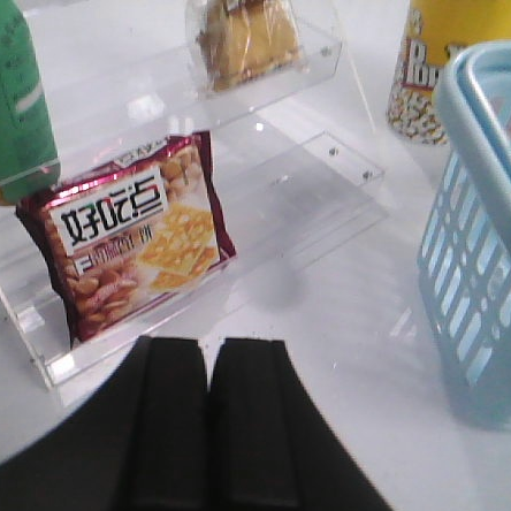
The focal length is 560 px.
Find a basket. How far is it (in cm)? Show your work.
Pixel: (493, 330)
Edges: (498, 42), (498, 426)
Size in pixels = 426 - 42 = 384 px
True size ≈ 25.1 cm
Distance from the camera = focal length · true size / size in pixels = 560 · 25.1 / 384 = 36.6 cm
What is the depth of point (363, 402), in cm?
40.4
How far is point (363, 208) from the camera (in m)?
0.536
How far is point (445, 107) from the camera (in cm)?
33.9
